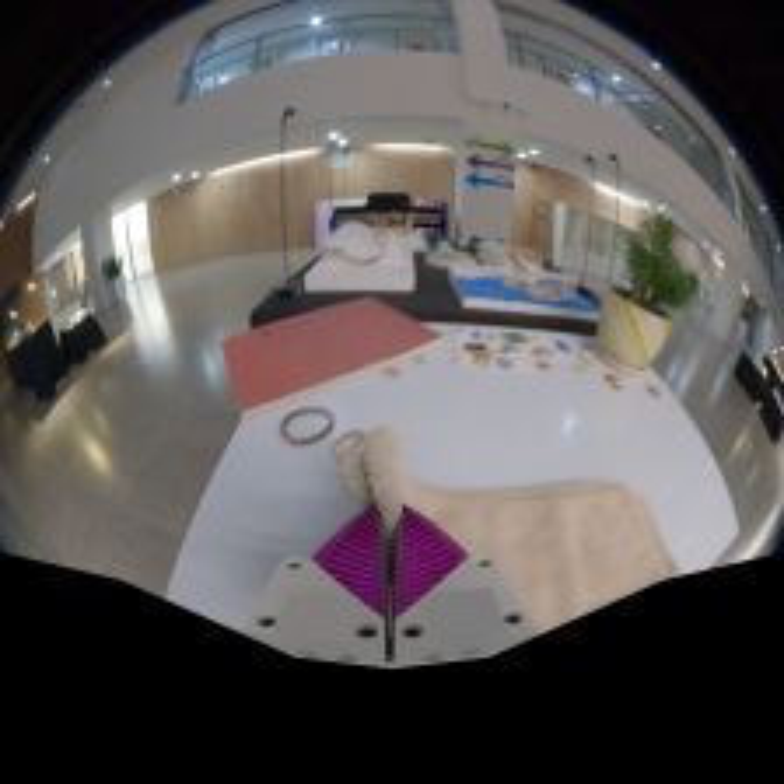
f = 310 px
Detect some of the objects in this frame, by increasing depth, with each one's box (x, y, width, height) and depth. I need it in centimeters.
1. red board: [220, 298, 224, 118], 48.8 cm
2. blue mat: [455, 276, 143, 36], 83.2 cm
3. directional sign: [466, 172, 48, 17], 276.0 cm

